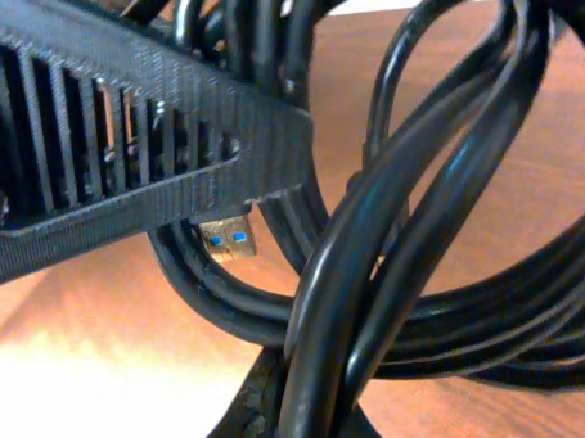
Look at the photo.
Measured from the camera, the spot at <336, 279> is 0.076 meters away.
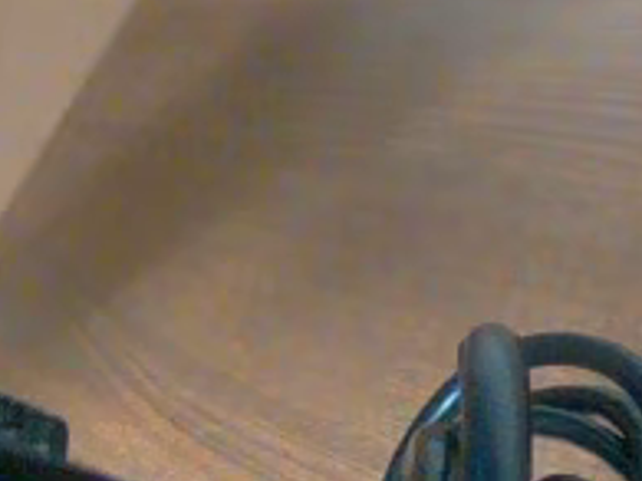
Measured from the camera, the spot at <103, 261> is 0.699 meters away.
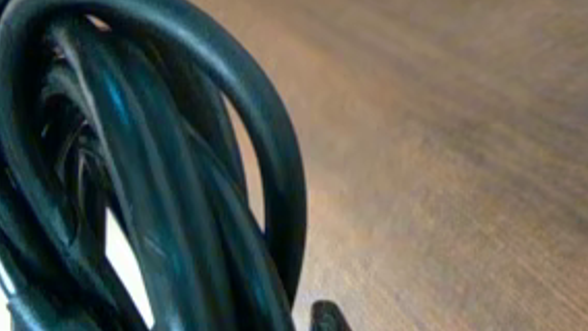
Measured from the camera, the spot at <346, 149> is 0.321 meters away.
